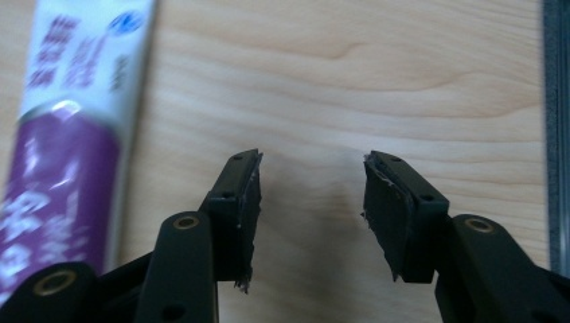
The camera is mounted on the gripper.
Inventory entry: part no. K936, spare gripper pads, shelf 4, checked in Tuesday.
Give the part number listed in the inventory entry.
K936
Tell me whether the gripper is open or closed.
The gripper is open, with a clear gap between its two jaws.
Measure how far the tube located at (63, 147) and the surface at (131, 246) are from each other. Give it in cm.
4.1 centimeters
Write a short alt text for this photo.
Robot gripper above a wood-grain surface beside a purple and white tube
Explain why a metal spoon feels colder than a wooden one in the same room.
Metal conducts heat away from your hand faster than wood does, so it feels colder even at the same temperature.
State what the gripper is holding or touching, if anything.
The gripper isn't holding anything; the space between its jaws is empty.
